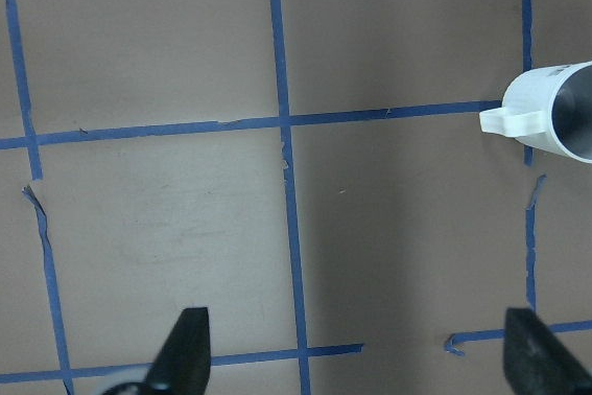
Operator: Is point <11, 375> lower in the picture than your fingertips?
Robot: Yes
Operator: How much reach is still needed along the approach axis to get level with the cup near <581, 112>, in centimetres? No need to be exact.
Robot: 32cm
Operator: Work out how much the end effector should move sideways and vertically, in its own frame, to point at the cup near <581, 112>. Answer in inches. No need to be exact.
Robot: Right 9in, up 2in
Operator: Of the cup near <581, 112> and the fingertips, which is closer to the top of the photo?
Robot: The cup near <581, 112>
